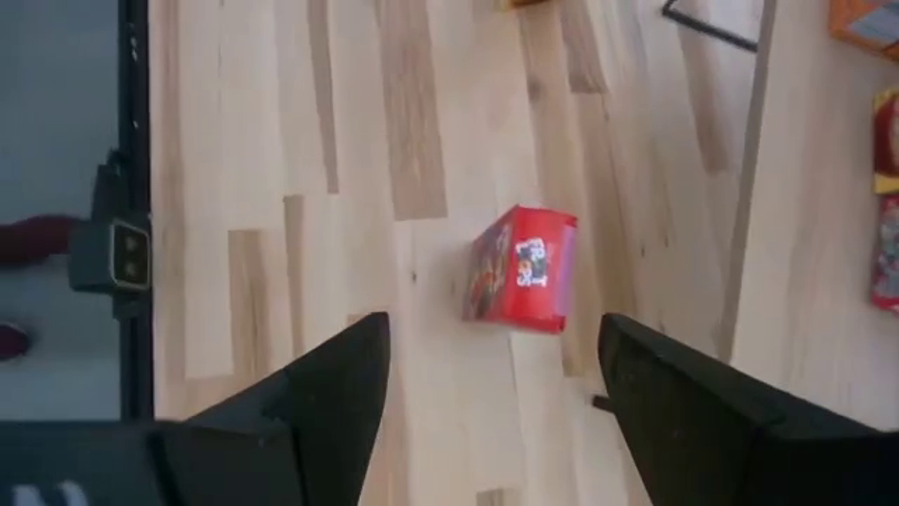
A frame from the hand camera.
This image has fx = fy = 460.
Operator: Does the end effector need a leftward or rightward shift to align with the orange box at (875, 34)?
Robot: Right.
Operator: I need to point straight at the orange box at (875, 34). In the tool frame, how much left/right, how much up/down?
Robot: Right: 0.269 meters, then up: 0.088 meters.
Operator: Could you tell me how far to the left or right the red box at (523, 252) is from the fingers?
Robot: Right: 0.028 meters.
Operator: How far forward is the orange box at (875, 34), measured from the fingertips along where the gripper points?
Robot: ~0.238 meters.
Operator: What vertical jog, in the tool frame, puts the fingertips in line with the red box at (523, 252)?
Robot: Down: 0.034 meters.
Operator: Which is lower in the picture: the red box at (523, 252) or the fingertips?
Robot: The fingertips.
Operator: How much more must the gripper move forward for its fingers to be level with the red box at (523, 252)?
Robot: ~0.149 meters.
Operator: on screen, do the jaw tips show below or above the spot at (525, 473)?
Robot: Above.
